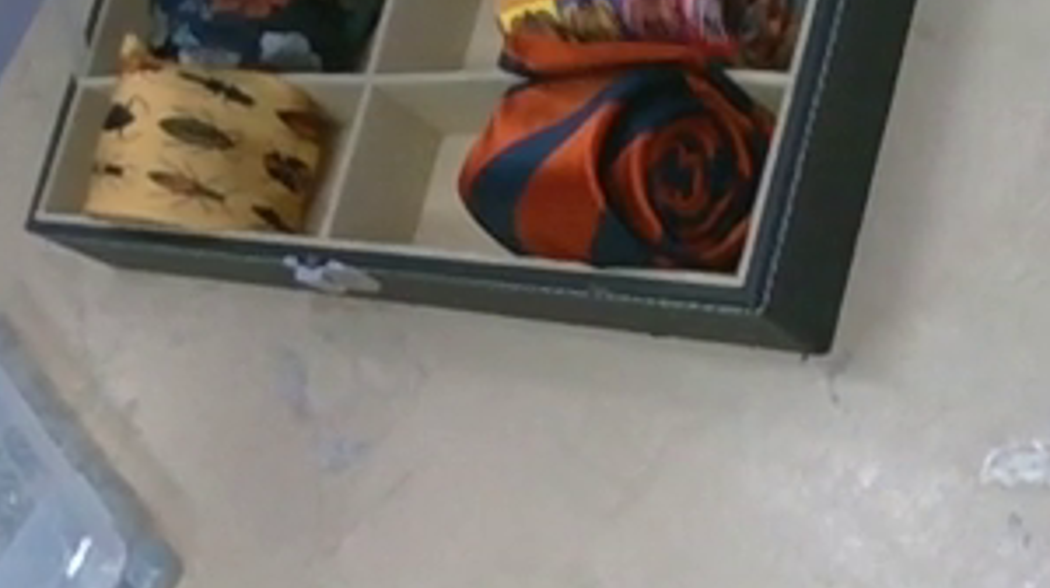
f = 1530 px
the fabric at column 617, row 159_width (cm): 8
